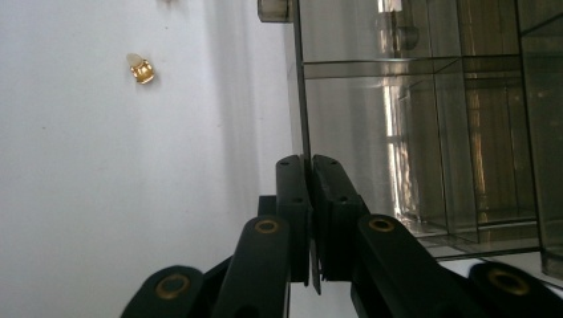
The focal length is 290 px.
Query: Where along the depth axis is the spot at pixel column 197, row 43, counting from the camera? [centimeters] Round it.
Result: 15
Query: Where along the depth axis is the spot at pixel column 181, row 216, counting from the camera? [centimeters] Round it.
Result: 15
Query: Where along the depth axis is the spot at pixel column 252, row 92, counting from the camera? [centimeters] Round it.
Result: 16
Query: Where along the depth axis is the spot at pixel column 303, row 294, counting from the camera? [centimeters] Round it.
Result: 15
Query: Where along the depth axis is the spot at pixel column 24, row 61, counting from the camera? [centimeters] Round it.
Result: 14
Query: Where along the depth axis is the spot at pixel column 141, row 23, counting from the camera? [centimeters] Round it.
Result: 15
